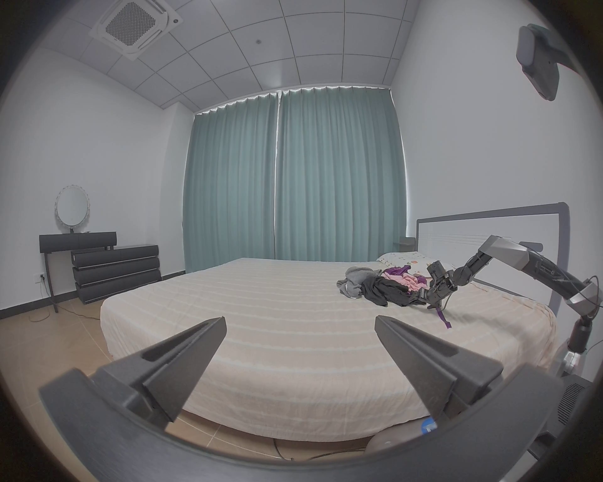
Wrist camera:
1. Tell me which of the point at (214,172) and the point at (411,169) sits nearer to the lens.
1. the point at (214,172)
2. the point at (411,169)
2. the point at (411,169)
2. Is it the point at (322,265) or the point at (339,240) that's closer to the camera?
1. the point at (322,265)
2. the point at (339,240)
1. the point at (322,265)
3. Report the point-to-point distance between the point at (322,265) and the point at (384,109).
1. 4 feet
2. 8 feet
2. 8 feet
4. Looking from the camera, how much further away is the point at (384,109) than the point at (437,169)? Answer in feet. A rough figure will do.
2 feet
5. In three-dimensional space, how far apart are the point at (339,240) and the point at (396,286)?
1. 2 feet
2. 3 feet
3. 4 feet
3. 4 feet
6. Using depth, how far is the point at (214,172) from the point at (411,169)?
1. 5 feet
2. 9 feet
2. 9 feet
